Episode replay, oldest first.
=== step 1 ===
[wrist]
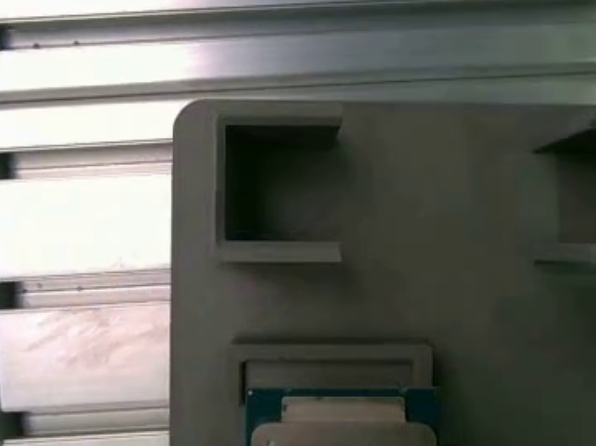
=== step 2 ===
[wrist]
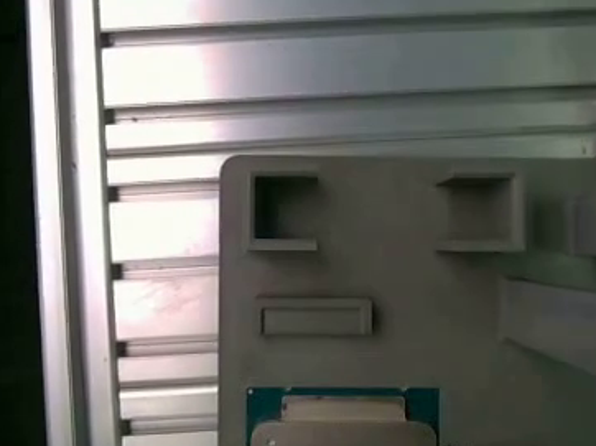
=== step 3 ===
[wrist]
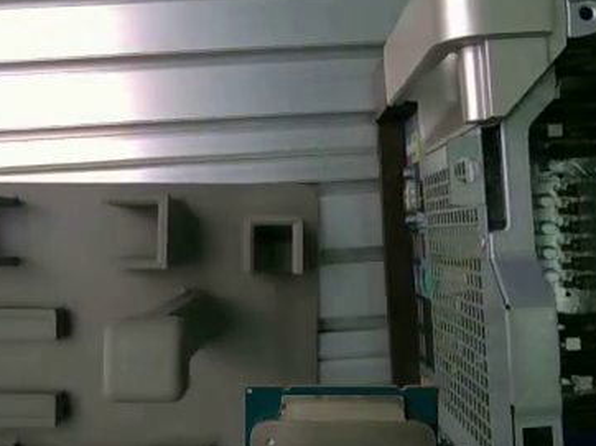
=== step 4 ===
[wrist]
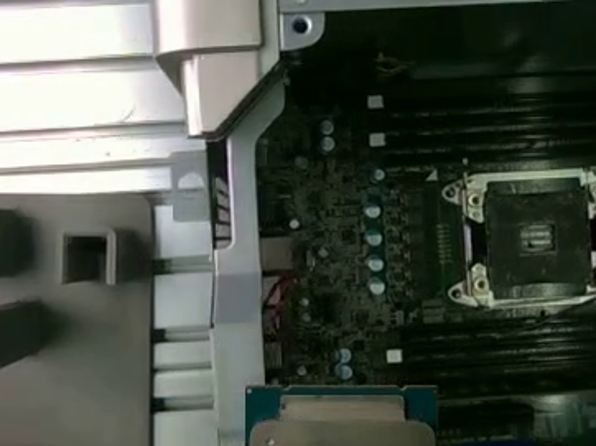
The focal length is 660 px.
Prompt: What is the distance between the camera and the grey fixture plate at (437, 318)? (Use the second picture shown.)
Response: The grey fixture plate at (437, 318) sits about 330 millimeters away.

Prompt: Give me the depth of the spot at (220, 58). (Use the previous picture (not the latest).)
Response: 382 millimeters from the camera.

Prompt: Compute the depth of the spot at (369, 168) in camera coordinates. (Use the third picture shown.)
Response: It's about 382 millimeters away.

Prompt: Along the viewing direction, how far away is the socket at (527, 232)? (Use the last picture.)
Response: 360 millimeters, roughly.

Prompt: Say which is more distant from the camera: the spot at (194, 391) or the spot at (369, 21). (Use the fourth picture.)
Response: That's the spot at (194, 391).

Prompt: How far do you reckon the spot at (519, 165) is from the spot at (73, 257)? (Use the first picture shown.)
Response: I'd say 138 millimeters.

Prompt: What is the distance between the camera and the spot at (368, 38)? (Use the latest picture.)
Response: The camera is 263 millimeters from the spot at (368, 38).

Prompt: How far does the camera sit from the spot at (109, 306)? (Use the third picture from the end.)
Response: The camera is 334 millimeters from the spot at (109, 306).

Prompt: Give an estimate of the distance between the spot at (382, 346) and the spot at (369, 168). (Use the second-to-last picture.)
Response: Estimated: 104 millimeters.

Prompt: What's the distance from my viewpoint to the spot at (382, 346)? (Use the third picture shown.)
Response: Close to 380 millimeters.

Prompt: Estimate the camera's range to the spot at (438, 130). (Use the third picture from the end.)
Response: I'd estimate 339 millimeters.

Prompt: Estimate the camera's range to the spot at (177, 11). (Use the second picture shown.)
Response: Somewhere near 338 millimeters.

